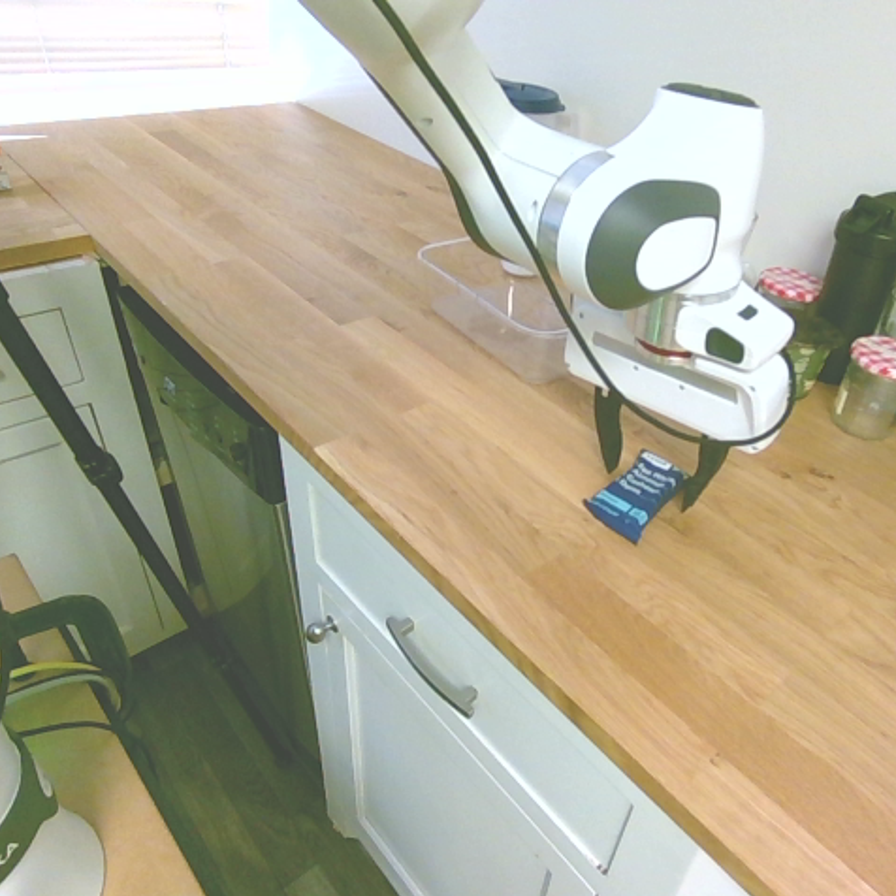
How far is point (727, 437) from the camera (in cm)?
58.9
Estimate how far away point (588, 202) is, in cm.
44.2
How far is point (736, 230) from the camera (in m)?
0.51
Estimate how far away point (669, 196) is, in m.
0.44
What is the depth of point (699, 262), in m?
0.48
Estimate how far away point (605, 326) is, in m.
0.62
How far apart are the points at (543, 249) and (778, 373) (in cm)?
20.9
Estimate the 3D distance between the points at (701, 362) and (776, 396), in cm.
6.2
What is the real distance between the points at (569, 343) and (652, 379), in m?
0.09
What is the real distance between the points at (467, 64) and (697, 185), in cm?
15.8
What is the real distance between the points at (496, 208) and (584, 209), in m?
0.08
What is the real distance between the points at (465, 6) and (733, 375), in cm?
32.6
